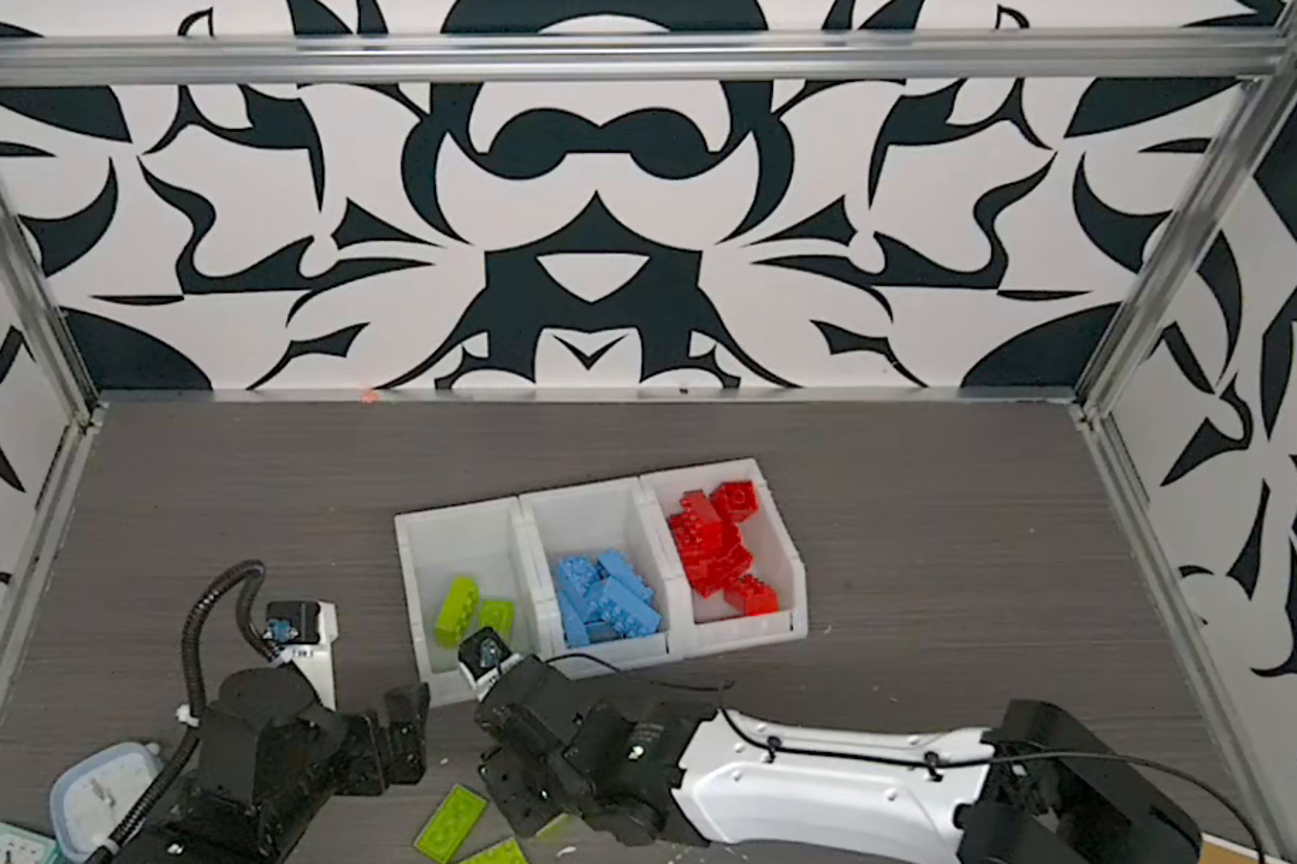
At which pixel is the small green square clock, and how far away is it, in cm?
(16, 861), 87.4 cm
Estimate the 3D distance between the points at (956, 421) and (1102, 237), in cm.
24.4
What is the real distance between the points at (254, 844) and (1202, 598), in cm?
99.4
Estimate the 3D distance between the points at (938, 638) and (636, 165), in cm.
55.2
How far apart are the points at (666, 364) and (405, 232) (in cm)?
33.7
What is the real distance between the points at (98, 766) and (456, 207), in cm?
62.9
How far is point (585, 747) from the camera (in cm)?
68.2
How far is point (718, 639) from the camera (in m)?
1.007
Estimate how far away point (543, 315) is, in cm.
119.0
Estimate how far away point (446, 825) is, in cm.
91.1
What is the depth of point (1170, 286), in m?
1.140
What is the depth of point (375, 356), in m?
1.239
